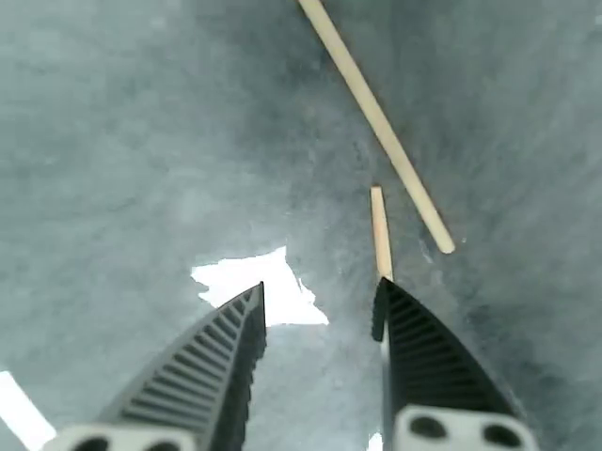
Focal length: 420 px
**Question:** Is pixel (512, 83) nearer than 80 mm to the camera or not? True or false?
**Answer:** false

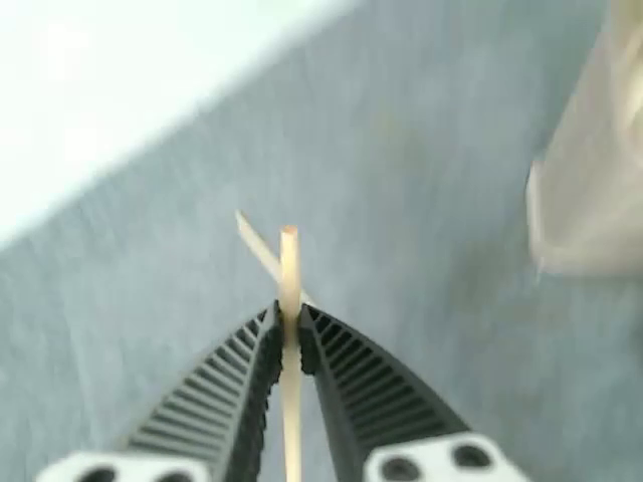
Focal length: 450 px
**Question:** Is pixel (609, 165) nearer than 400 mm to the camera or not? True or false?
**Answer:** true

